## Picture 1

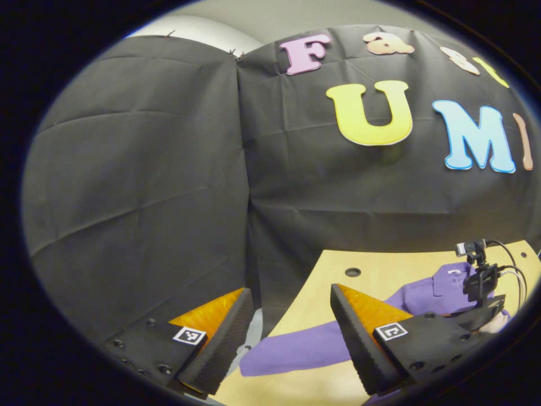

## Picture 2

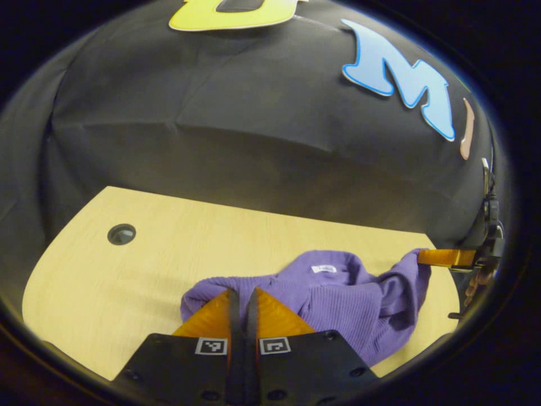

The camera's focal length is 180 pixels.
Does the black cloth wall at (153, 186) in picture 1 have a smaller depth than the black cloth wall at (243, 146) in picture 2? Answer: no
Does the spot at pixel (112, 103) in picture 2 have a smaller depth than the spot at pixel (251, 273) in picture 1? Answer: yes
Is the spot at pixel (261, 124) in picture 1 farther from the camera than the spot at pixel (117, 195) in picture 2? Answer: yes
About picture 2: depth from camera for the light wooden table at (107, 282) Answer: 16.8 cm
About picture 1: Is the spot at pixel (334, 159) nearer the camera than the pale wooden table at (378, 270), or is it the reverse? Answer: the pale wooden table at (378, 270)
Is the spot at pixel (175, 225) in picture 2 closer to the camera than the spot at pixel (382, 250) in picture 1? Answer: yes
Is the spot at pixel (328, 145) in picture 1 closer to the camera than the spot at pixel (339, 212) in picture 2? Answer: no
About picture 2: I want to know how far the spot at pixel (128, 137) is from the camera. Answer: 32.9 cm
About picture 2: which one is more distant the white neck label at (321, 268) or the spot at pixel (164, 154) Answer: the spot at pixel (164, 154)
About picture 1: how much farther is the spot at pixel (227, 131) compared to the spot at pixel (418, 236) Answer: 39.3 cm
